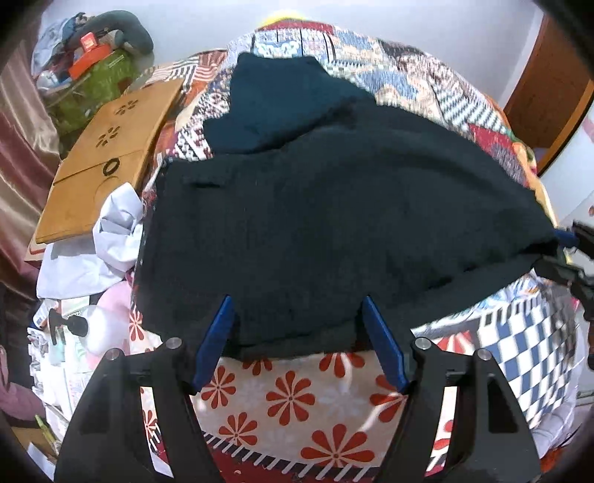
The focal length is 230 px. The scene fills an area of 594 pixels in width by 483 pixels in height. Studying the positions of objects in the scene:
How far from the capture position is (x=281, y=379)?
13.5 centimetres

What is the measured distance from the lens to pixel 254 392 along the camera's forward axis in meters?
0.14

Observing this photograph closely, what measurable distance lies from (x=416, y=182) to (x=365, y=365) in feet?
0.46

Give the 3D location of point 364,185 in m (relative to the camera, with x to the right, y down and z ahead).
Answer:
(0.052, -0.043, 0.172)

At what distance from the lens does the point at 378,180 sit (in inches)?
6.68

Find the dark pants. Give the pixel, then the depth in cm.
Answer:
[334, 223], 16.3 cm

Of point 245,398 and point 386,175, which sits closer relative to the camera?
point 245,398

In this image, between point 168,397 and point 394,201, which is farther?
point 394,201

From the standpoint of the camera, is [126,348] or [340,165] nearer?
[340,165]

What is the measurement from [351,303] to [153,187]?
0.27m

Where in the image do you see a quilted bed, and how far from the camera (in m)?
[420, 86], 0.334 m

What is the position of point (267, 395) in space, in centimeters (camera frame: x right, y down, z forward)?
(-2.1, 10.7, 13.0)

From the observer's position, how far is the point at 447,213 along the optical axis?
0.472 ft

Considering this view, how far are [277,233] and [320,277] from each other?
60mm

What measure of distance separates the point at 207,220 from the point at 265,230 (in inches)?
2.42

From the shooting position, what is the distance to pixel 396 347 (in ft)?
0.23

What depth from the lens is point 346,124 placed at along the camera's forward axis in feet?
0.73

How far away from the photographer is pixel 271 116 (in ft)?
1.00

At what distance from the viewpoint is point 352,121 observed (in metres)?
0.22
